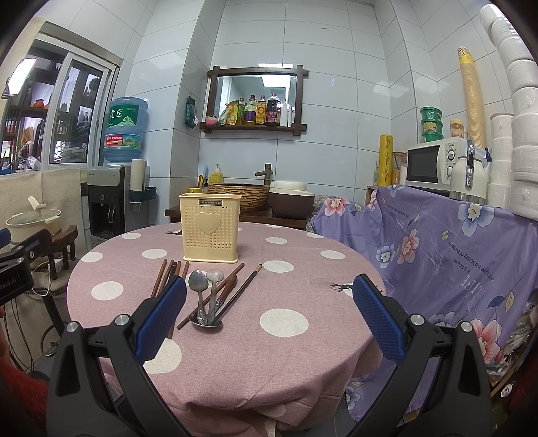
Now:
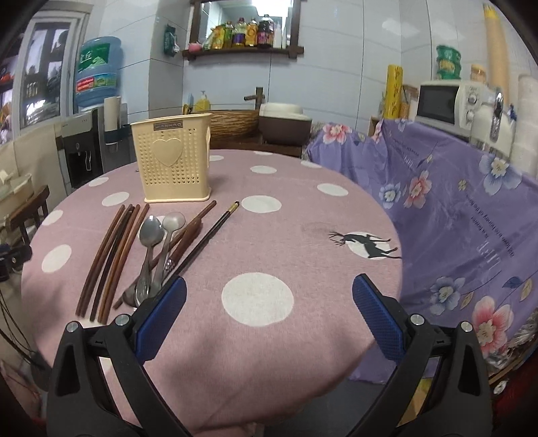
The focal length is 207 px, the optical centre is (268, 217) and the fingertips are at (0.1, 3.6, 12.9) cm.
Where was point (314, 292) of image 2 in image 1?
[321, 319]
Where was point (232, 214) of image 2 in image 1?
[258, 273]
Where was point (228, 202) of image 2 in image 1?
[253, 264]
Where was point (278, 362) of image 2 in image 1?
[301, 355]
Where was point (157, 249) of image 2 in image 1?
[205, 293]
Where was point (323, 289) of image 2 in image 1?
[327, 317]
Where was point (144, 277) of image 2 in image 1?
[201, 310]
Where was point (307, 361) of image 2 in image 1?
[320, 354]
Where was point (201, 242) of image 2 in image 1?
[239, 290]
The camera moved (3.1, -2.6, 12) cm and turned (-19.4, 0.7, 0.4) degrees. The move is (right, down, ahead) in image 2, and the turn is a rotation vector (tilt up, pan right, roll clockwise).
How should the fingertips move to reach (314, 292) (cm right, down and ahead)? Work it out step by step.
Same point in image 1: (321, 319)
Lens distortion: too large to triangulate
Estimated depth ≈ 20.4 cm
Right of the camera ≈ 4.8 cm
Down from the camera ≈ 7.9 cm
Offset = (right, down, depth) − fingertips = (4.8, 7.9, 20.4) − (0.1, 3.6, 12.9) = (4.7, 4.3, 7.5) cm
Would closing now pinch that exact spot? no
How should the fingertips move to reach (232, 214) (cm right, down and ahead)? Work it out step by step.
Same point in image 1: (258, 273)
Lens distortion: small
Without the rotation = (258, 273) rotated by (19.4, -0.7, -0.4) degrees = (256, 202)
Disparity in x = 256 − 232 = 24 px
Pixels from centre = 256 − 268 = -12 px
Depth = (focal length × move right − pixels from centre × move ahead) / disparity = (207 × 3.1 − (-12) × 12) / 24 = (641.7 − (-144)) / 24 = 785.7 / 24 = 32.7 cm
Right of the camera = (x − centre x) × depth / focal length = (232 − 268) × 32.7 / 207 = -5.7 cm
Down from the camera = (y − centre y) × depth / focal length = (214 − 217) × 32.7 / 207 = -0.5 cm
Offset = (right, down, depth) − fingertips = (-5.7, -0.5, 32.7) − (0.1, 3.6, 12.9) = (-5.8, -4.1, 19.8) cm
Would closing now pinch that exact spot? no
